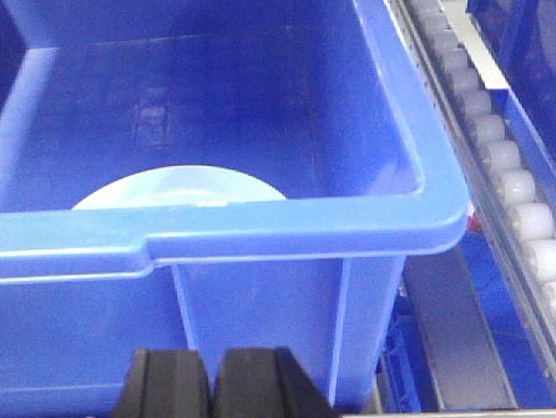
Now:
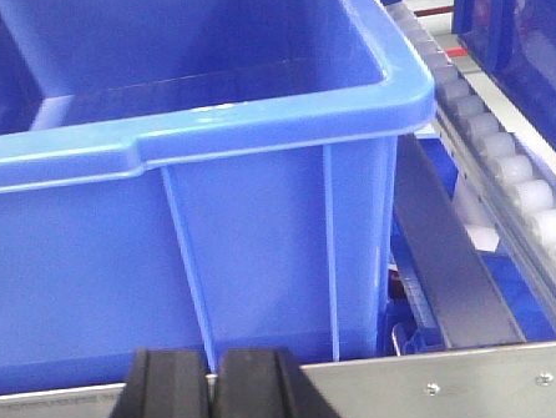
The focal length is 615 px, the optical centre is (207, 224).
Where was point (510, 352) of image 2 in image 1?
[500, 417]
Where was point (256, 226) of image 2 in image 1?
[264, 306]
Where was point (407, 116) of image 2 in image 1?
[437, 238]
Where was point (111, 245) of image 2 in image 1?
[112, 315]
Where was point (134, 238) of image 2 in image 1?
[136, 311]
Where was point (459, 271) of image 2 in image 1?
[457, 319]
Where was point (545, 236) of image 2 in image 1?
[541, 268]
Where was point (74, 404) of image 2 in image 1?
out of view
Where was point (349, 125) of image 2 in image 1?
[376, 242]
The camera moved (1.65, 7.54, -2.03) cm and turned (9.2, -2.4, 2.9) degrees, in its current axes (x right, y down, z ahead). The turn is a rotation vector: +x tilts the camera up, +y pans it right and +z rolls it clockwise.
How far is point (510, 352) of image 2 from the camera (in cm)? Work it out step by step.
Same point in image 1: (500, 417)
Lens distortion: small
Corrected for the turn = (500, 417) rotated by (-9.2, 2.4, -2.9) degrees = (566, 520)
Parallax in y = 520 - 352 = 168 px
Pixels from centre = 520 - 224 = 296 px
Depth = (focal length · move down - pixels from centre · move ahead) / parallax = (615 · 7.54 - 296 · (-2.03)) / 168 = (4637.1 - (-600.88)) / 168 = 5237.98 / 168 = 31.2 cm
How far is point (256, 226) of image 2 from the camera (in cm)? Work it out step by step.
Same point in image 1: (264, 306)
Lens distortion: small
Corrected for the turn = (264, 306) rotated by (-9.2, 2.4, -2.9) degrees = (299, 406)
Parallax in y = 406 - 226 = 180 px
Pixels from centre = 406 - 224 = 182 px
Depth = (focal length · move down - pixels from centre · move ahead) / parallax = (615 · 7.54 - 182 · (-2.03)) / 180 = (4637.1 - (-369.46)) / 180 = 5006.56 / 180 = 27.8 cm
